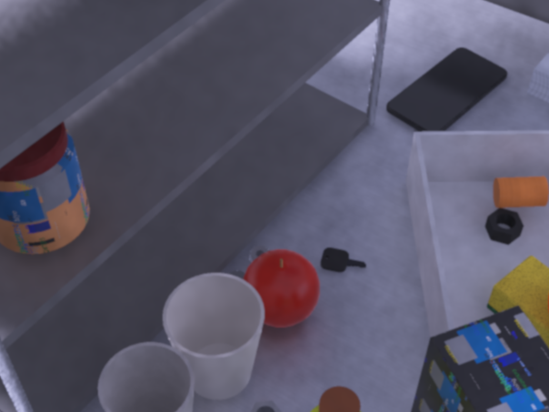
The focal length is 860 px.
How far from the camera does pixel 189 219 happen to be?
890 millimetres

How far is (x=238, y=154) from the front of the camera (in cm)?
95.2

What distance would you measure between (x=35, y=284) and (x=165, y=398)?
16.0 centimetres

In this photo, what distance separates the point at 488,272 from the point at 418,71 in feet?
1.021

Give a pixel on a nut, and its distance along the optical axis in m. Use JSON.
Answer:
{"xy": [263, 409], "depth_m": 0.754}

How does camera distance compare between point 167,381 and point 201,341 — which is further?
point 201,341

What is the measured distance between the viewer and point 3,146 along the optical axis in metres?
0.523

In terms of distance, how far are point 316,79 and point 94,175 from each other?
41.0 centimetres

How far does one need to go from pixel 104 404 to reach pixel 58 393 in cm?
13.0

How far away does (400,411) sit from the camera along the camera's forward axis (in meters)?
0.761

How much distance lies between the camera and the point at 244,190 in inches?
36.10

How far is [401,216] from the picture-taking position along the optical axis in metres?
0.909

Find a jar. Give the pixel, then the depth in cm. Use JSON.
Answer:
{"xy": [37, 196], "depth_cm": 61.3}

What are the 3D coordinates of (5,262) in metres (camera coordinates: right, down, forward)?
(-0.207, 0.043, 0.660)

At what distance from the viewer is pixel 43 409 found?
2.457 ft

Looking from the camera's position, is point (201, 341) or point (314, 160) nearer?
point (201, 341)

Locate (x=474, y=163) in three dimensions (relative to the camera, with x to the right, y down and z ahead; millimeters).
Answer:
(213, -45, 915)

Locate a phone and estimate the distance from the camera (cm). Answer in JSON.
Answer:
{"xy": [446, 91], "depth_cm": 102.5}

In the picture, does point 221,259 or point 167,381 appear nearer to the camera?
point 167,381

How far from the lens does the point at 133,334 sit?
0.799 m
